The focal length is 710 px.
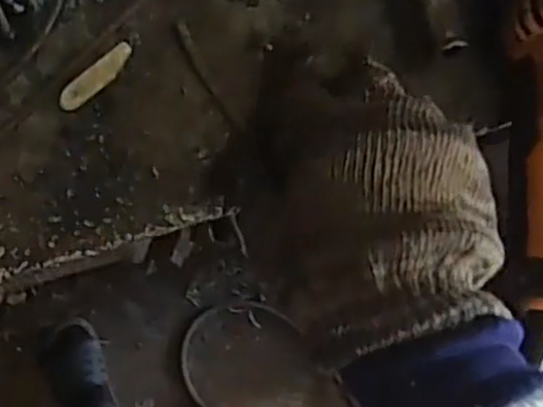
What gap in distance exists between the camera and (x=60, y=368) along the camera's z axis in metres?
1.160

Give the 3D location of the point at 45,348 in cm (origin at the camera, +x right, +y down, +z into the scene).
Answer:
(-38.8, 24.9, 116.8)

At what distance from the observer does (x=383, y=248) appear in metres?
0.304

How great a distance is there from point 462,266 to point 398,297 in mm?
34

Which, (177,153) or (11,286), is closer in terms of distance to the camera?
(177,153)

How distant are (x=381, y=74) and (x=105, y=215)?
5.83 inches

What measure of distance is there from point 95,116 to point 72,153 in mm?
25

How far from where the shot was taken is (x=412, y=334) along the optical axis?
11.70 inches

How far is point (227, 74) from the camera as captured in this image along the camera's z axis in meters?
0.403

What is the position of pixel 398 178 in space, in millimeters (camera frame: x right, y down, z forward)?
(50, -9, 319)

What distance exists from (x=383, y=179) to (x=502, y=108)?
134mm

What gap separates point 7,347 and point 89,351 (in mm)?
147

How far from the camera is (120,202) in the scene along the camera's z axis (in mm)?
369

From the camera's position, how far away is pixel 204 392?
48.99 inches

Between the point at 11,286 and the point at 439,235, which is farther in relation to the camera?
the point at 11,286

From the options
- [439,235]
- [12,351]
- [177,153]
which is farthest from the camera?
[12,351]

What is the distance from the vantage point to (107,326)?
1.222m

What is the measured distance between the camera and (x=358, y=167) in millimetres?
317

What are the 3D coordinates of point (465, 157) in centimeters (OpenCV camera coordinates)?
(8.1, -1.8, 34.1)

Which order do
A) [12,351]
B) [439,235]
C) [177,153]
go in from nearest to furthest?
[439,235] < [177,153] < [12,351]

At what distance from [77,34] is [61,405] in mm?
902

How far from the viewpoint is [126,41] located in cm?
39.2
